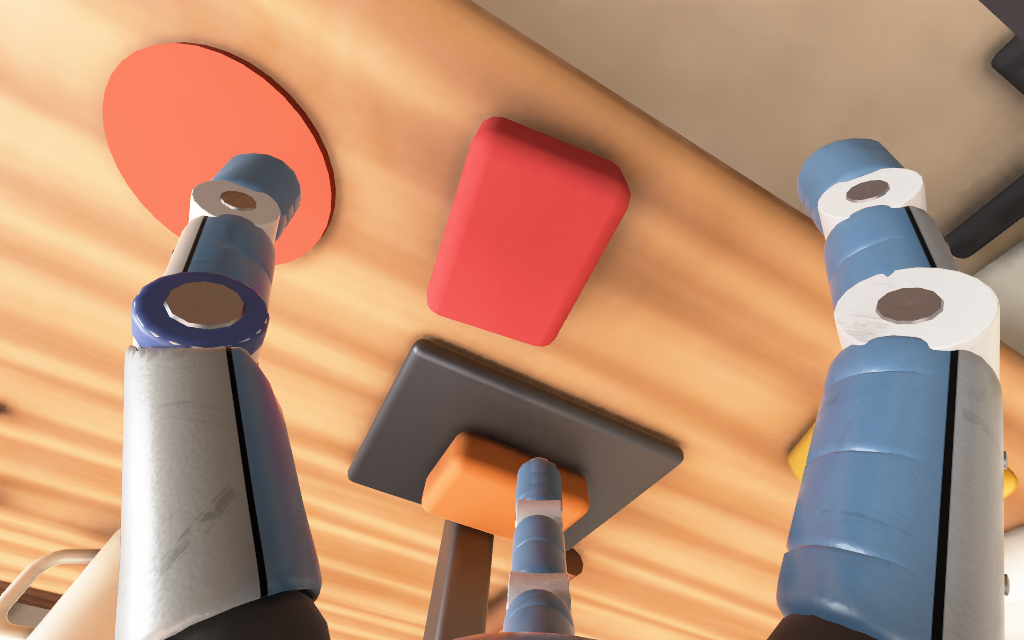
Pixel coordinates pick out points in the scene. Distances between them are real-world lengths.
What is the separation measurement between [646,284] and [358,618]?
1.594 ft

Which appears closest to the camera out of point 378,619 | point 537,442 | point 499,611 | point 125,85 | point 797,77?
point 125,85

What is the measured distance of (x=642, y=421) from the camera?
26.4cm

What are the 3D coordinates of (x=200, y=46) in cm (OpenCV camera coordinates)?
(-11.1, -9.7, 15.5)

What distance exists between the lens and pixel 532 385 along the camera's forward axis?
0.802 feet

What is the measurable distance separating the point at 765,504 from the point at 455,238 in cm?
29.5

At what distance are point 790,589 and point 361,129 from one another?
0.614ft

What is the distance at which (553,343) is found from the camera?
0.762 ft

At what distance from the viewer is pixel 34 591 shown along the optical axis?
115.3 centimetres

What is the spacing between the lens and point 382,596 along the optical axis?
0.43 m

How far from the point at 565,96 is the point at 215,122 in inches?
5.36

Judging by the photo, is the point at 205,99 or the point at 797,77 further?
the point at 797,77

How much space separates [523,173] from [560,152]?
0.054ft

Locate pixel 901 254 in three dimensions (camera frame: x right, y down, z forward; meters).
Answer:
(0.062, -0.011, 0.070)

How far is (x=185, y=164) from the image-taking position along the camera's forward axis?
18.0 cm

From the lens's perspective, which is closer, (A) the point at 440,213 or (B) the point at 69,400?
(A) the point at 440,213

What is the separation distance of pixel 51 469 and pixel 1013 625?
32.15 inches

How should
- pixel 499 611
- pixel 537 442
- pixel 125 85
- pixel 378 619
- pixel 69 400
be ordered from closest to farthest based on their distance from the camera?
pixel 125 85, pixel 537 442, pixel 69 400, pixel 499 611, pixel 378 619

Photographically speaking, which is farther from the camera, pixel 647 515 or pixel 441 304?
pixel 647 515

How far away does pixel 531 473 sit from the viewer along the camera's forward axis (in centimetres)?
17.3

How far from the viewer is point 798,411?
252 mm

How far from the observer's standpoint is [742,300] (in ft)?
0.69

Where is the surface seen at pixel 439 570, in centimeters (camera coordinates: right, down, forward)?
(-4.5, 15.7, 27.3)
